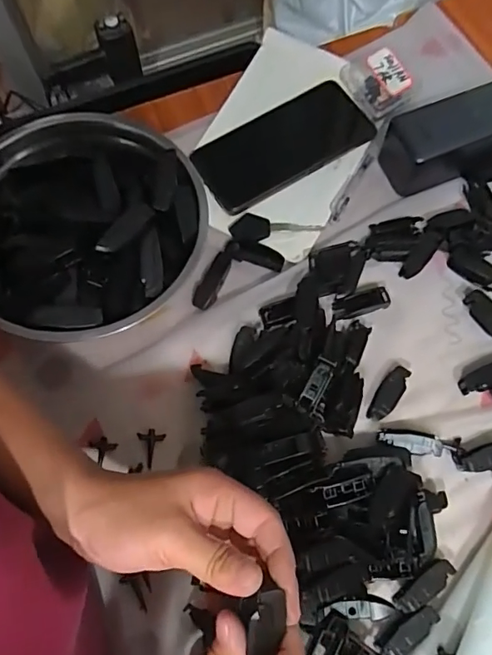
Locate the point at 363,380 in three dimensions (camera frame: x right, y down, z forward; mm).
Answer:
(96, 48, 391)

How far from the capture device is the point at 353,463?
0.347m

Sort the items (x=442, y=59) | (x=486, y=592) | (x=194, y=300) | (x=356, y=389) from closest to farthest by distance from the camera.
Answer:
(x=486, y=592) < (x=356, y=389) < (x=194, y=300) < (x=442, y=59)

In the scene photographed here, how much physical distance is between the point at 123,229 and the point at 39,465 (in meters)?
0.190

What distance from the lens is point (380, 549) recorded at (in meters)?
0.324

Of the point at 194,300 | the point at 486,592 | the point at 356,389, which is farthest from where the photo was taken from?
the point at 194,300

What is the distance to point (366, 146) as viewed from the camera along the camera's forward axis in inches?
19.26

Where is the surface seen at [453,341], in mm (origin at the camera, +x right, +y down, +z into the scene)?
(180, 18, 419)

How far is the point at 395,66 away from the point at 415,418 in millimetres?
328

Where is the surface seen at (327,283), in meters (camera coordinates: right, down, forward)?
(0.071, -0.031, 0.425)

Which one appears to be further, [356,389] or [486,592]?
[356,389]

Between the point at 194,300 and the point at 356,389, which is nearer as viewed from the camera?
the point at 356,389

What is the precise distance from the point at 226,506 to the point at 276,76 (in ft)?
1.400

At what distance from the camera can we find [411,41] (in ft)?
1.741

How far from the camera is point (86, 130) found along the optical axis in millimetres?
450

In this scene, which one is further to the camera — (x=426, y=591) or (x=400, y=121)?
(x=400, y=121)

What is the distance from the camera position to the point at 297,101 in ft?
1.667

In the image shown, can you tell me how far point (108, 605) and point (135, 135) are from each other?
37.8 centimetres

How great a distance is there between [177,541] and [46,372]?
0.783 feet

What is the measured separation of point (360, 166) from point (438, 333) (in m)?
0.176

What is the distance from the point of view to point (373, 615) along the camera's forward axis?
0.304m

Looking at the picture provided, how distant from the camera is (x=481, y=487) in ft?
1.201

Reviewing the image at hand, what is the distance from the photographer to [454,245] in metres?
0.439
